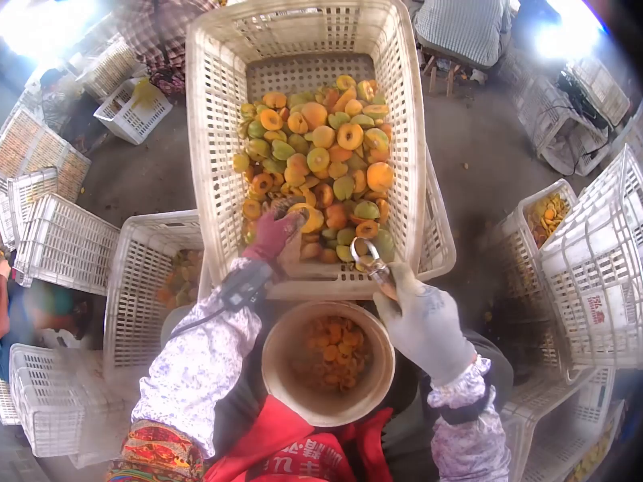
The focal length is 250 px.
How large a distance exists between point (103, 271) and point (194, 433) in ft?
2.888

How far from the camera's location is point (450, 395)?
0.182 metres

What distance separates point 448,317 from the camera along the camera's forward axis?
0.217 metres

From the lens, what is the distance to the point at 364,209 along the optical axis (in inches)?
19.19

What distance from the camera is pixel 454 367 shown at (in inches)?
7.39

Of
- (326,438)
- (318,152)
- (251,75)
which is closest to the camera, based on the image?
(326,438)

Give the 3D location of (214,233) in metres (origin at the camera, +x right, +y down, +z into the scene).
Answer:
(-0.184, -0.015, 0.399)

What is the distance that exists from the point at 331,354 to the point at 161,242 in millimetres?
645

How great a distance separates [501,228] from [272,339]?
65.4cm

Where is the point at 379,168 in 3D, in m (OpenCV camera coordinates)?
(0.109, -0.134, 0.439)

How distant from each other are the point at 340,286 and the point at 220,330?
0.373m

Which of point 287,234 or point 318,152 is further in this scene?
point 318,152

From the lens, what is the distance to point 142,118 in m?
0.994

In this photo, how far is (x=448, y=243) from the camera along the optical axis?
45.1 cm

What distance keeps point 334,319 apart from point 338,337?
0.050 metres

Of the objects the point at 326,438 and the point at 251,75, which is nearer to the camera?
the point at 326,438

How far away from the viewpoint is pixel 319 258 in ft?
1.670

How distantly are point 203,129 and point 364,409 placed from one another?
0.601 meters

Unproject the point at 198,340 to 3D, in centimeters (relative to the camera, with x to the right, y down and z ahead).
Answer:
(-14.5, 11.8, 25.1)

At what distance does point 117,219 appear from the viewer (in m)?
0.931

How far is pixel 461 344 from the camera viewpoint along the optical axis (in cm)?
20.1

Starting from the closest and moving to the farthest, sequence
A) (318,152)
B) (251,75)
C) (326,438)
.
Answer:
(326,438) → (318,152) → (251,75)

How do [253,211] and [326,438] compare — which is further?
[253,211]
